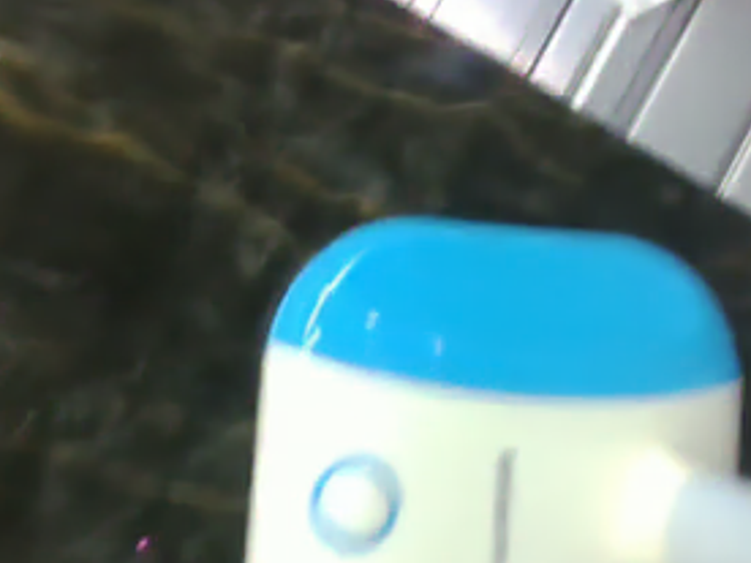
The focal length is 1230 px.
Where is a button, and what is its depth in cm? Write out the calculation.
Pixel: (357, 493)
Edges: (323, 536), (390, 469)
Apparent span = √((390 − 323)² + (536 − 469)²) = 95 px
Actual span ≈ 2.9 cm
Depth = focal length × actual span / apparent span = 1230 × 2.9 / 95 = 37.5 cm
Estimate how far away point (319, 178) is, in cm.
40.5
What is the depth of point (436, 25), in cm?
41.2
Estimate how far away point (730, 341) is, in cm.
41.1
